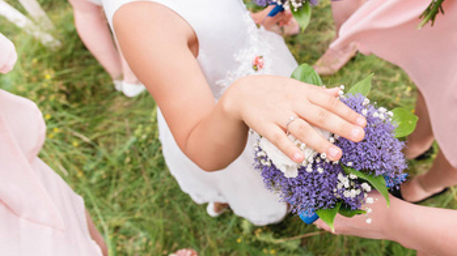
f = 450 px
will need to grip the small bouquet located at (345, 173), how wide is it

Somewhere near 0.179 m.

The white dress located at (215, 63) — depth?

It's about 0.786 m away.

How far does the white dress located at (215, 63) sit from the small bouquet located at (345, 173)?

Close to 0.363 m.

